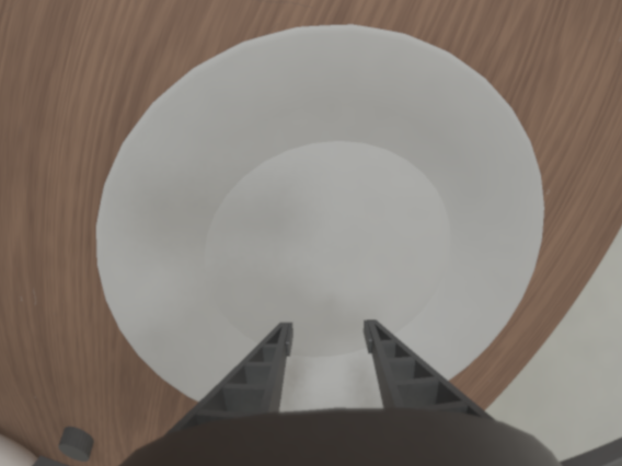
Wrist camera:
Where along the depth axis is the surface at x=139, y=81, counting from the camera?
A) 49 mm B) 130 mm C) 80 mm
B)
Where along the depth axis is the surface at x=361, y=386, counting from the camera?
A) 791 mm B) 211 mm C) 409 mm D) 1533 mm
B)
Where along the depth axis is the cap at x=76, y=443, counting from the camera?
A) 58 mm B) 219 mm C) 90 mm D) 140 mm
B)
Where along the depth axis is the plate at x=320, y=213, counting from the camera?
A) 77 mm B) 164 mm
B)
